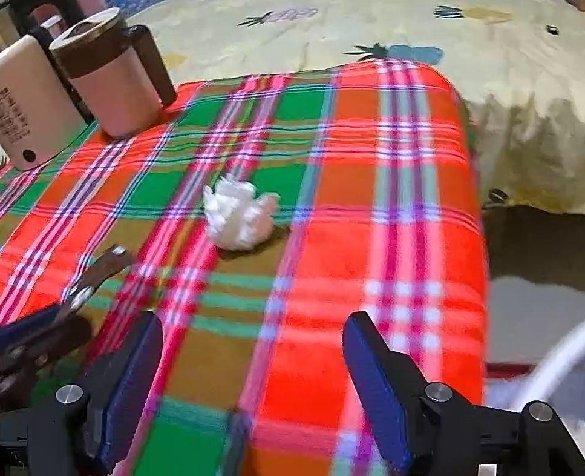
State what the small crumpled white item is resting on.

The small crumpled white item is resting on a surface covered in a plaid pattern.

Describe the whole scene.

A surface with a red, green and white plaid pattern fills most of the view, with a small crumpled white item on it. Dark gripper parts reach in from the lower edge, and brownish cylindrical objects stand at the upper left. A pale fabric with a colourful print lies beyond the plaid surface.

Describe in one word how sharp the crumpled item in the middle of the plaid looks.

Blurry

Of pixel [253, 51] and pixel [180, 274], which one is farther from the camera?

Pixel [253, 51]

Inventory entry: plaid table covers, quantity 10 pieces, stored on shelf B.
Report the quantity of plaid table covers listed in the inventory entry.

The inventory entry lists 10 pieces.

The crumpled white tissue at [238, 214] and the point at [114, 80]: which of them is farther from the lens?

The point at [114, 80]

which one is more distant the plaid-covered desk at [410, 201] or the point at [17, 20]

The point at [17, 20]

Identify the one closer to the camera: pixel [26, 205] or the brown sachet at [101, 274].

The brown sachet at [101, 274]

